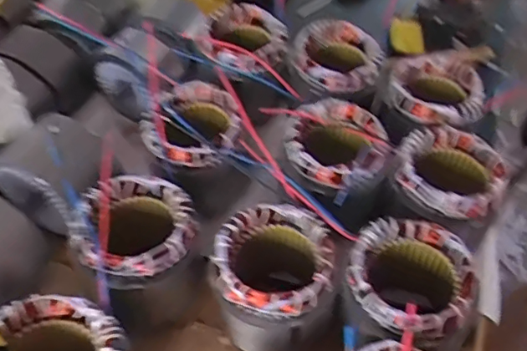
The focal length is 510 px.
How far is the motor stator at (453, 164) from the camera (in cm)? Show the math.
Edges: (393, 175), (506, 174)
Physical size ~ 15.5 cm
Size in pixels = sqrt((506 - 393)**2 + (175 - 174)**2) = 113 px
Depth = focal length * physical size / size in pixels = 510 * 15.5 / 113 = 70.0 cm
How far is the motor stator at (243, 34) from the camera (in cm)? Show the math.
Edges: (193, 38), (287, 38)
Physical size ~ 15.7 cm
Size in pixels = 287 - 193 = 94 px
Depth = focal length * physical size / size in pixels = 510 * 15.7 / 94 = 85.2 cm
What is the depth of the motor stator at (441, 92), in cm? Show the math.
Edges: (385, 95), (484, 95)
Physical size ~ 15.6 cm
Size in pixels = 484 - 385 = 99 px
Depth = focal length * physical size / size in pixels = 510 * 15.6 / 99 = 80.4 cm
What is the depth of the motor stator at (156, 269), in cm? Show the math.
Edges: (143, 176), (163, 327)
Physical size ~ 19.7 cm
Size in pixels = sqrt((163 - 143)**2 + (327 - 176)**2) = 152 px
Depth = focal length * physical size / size in pixels = 510 * 19.7 / 152 = 66.1 cm
